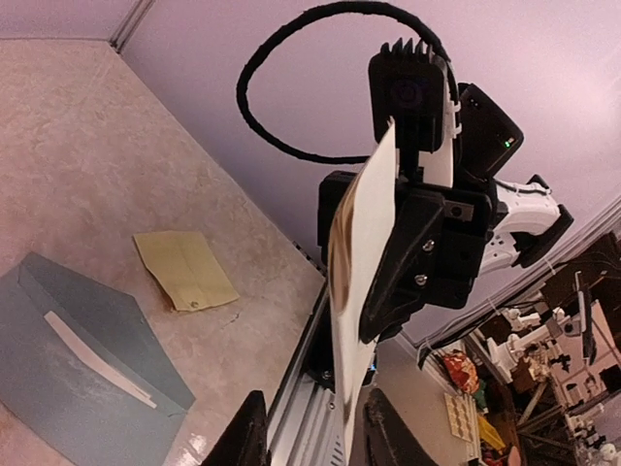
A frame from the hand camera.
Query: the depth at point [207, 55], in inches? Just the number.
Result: 24.6
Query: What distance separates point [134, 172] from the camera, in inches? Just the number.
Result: 17.4
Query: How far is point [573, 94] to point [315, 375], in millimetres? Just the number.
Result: 672
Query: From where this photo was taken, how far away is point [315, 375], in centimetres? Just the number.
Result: 45.2
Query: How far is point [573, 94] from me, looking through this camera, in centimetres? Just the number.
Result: 47.7
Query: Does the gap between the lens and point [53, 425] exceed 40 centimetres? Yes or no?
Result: No.
